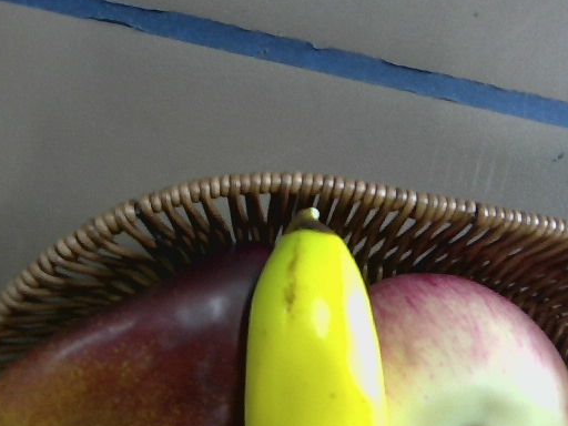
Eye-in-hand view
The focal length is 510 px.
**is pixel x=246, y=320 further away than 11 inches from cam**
nope

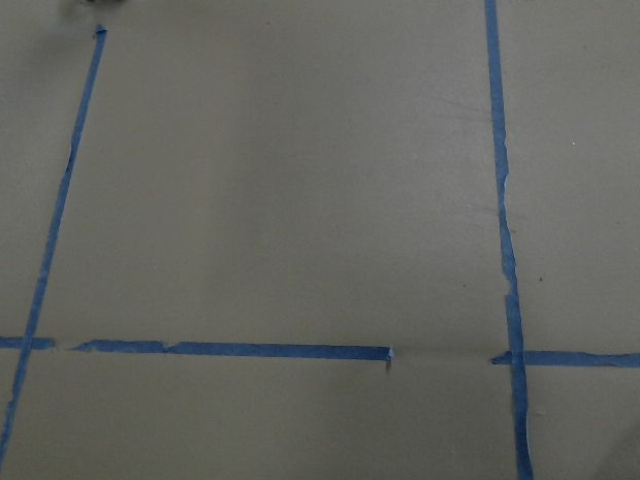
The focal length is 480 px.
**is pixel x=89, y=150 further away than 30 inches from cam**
nope

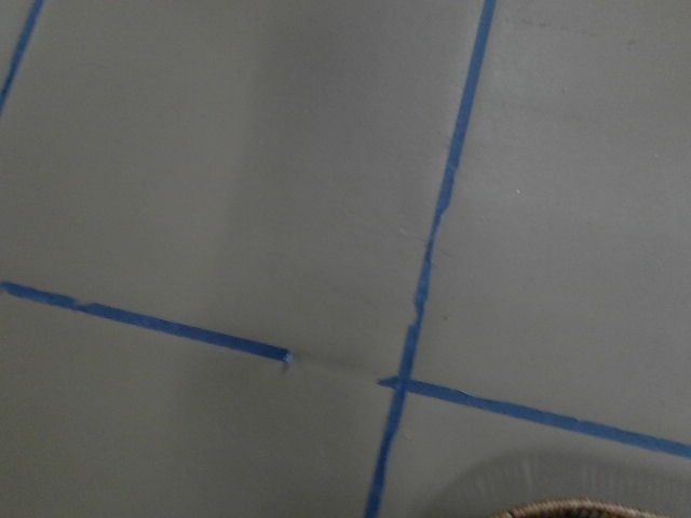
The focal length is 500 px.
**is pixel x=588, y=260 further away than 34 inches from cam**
nope

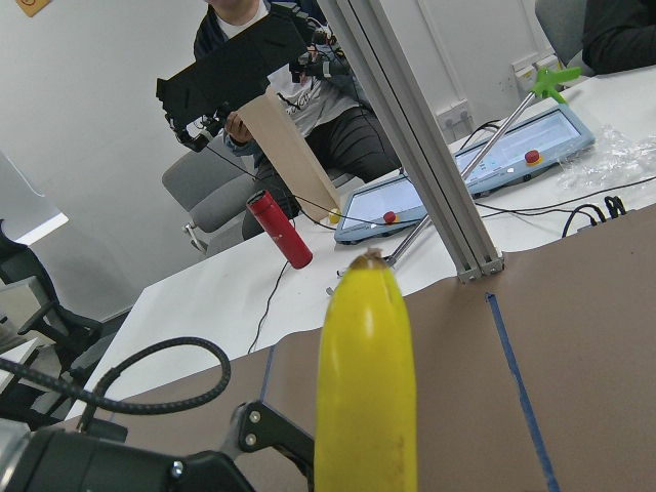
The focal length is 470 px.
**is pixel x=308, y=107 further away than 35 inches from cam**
yep

